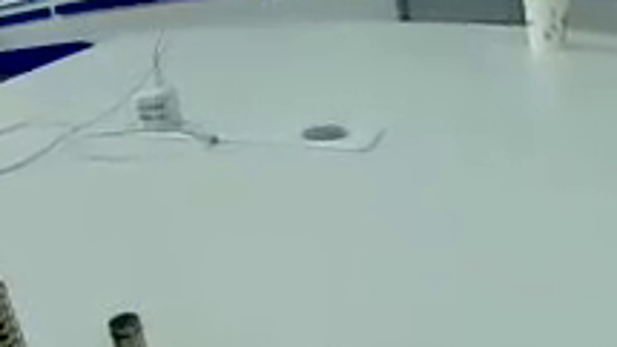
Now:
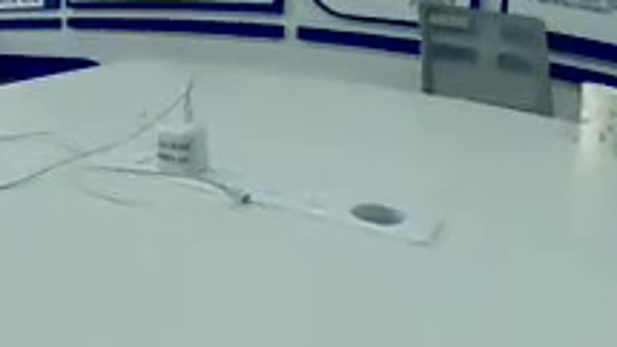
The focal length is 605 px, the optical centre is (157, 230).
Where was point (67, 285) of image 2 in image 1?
[75, 228]
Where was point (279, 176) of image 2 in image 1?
[246, 117]
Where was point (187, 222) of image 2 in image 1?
[168, 166]
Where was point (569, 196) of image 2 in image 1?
[508, 92]
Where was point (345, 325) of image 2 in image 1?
[290, 220]
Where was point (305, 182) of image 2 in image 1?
[267, 118]
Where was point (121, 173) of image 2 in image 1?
[112, 137]
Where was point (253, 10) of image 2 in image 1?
out of view
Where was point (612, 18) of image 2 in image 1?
out of view
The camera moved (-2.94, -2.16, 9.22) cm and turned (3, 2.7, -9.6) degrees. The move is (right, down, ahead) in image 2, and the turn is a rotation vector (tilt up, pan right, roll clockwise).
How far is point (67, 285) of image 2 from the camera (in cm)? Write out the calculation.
Same point in image 1: (75, 228)
Lens distortion: small
Without the rotation = (75, 228) rotated by (-3, -2.7, 9.6) degrees = (45, 243)
Parallax in y = 243 − 285 = -42 px
Pixels from centre = 243 − 230 = 13 px
Depth = (focal length × move down − pixels from centre × move ahead) ÷ parallax = (605 × (-2.16) − 13 × 9.22) ÷ (-42) = (-1306.8 − 119.86) ÷ (-42) = -1426.66 ÷ (-42) = 34.0 cm
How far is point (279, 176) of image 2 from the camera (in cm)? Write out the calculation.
Same point in image 1: (246, 117)
Lens distortion: small
Without the rotation = (246, 117) rotated by (-3, -2.7, 9.6) degrees = (231, 164)
Parallax in x = 231 − 279 = -48 px
Pixels from centre = 231 − 157 = 74 px
Depth = (focal length × move right − pixels from centre × move ahead) ÷ parallax = (605 × (-2.94) − 74 × 9.22) ÷ (-48) = (-1778.7 − 682.28) ÷ (-48) = -2460.98 ÷ (-48) = 51.3 cm
